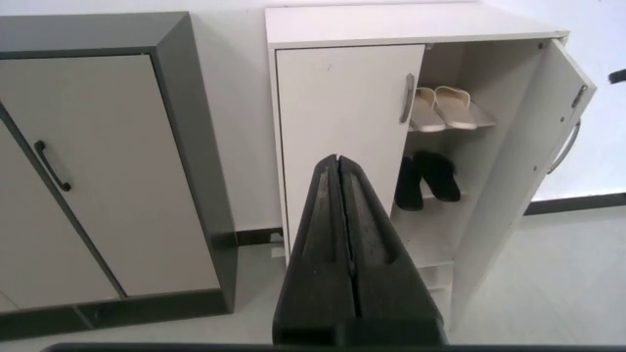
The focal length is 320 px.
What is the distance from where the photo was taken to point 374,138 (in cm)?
60.6

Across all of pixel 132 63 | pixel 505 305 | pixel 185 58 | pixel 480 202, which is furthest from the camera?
pixel 505 305

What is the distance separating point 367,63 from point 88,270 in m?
0.76

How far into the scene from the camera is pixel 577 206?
1.28m

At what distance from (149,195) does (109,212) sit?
10.0 cm

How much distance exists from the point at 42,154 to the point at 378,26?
59.7cm

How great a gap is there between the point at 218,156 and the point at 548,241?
1.16 meters

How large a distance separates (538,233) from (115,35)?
1380 millimetres

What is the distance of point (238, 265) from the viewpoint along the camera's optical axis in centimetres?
108.8

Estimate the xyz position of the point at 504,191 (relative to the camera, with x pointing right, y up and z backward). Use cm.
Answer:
(41.0, -2.0, -68.6)

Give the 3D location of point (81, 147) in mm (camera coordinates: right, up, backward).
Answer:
(-382, 58, -541)

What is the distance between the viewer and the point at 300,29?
1.733ft

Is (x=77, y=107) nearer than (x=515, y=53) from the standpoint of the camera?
Yes

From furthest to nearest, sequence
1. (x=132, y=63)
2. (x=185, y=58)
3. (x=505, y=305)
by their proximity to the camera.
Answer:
(x=505, y=305) > (x=185, y=58) > (x=132, y=63)

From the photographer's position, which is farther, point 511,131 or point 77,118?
point 511,131

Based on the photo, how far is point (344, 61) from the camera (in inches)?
19.70

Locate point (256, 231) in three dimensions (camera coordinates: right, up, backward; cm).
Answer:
(-18.4, -16.9, -110.9)

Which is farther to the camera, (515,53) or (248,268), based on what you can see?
(248,268)

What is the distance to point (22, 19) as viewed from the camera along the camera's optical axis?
2.043 ft

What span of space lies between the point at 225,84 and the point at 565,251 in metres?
1.24

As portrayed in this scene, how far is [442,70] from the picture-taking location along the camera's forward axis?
838mm

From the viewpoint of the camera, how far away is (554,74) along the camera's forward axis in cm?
53.9

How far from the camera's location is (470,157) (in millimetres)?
802
